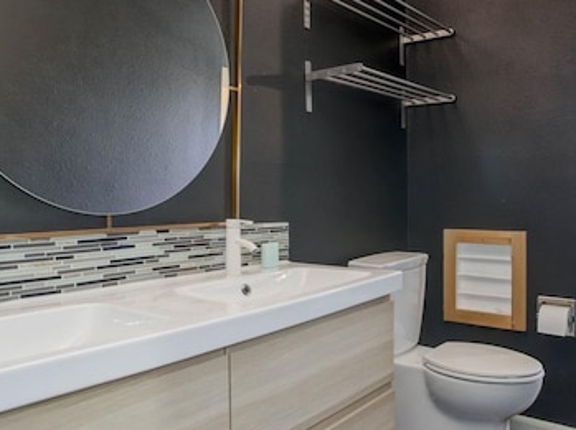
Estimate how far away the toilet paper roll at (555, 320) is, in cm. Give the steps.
Opposite edges: (537, 320), (571, 320)
True size ≈ 15.0 cm
Size in pixels = 571 − 537 = 34 px
Focal length ≈ 520 px
Distance = focal length × true size / size in pixels = 520 × 15.0 / 34 = 229.4 cm
